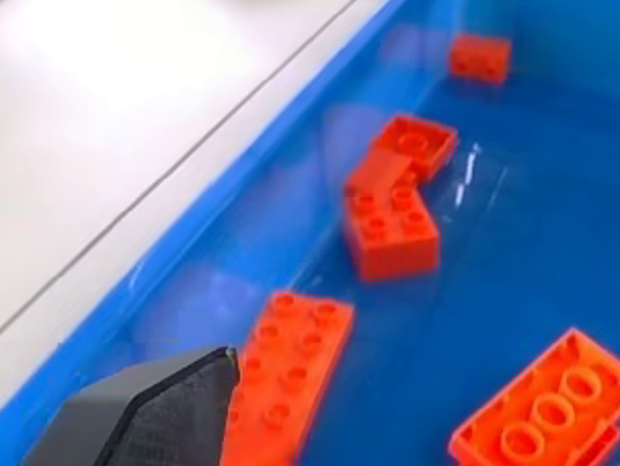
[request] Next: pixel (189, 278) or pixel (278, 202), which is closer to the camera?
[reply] pixel (189, 278)
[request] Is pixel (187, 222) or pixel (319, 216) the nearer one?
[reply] pixel (187, 222)
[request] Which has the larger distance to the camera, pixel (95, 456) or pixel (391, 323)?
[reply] pixel (391, 323)
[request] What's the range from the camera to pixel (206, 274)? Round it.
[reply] approx. 26cm
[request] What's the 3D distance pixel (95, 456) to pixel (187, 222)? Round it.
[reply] approx. 19cm
